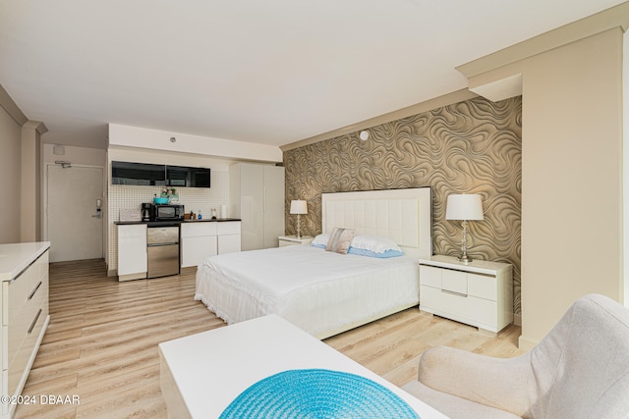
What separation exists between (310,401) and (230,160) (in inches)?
234

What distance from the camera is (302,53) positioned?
2580 millimetres

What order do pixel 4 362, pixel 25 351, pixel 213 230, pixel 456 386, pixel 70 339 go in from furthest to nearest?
pixel 213 230 → pixel 70 339 → pixel 25 351 → pixel 4 362 → pixel 456 386

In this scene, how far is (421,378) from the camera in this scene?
1378 mm

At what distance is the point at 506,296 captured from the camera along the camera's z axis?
114 inches

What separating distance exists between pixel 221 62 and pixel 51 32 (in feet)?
3.97

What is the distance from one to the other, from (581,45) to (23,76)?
4835 millimetres

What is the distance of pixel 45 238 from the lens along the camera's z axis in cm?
614

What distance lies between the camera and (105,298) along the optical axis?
13.0 feet

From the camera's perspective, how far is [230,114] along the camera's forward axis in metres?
4.23

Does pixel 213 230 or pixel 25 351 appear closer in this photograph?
pixel 25 351

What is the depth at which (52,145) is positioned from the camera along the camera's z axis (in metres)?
6.11

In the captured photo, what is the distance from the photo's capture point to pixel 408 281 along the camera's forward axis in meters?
3.41

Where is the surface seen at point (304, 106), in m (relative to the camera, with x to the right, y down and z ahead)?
(-0.14, -1.35, 3.97)

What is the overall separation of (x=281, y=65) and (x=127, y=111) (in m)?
2.49

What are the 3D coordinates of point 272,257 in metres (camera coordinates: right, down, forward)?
(-0.52, 0.60, 3.77)

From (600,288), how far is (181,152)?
565 cm

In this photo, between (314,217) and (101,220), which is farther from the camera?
(101,220)

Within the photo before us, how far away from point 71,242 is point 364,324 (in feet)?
22.0

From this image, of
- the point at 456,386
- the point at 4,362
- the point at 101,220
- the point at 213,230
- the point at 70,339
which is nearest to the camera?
the point at 456,386

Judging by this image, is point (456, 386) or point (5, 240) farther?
point (5, 240)

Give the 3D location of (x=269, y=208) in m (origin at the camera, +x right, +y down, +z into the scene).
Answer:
(-0.94, -0.02, 6.39)

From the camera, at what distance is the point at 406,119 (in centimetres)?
406
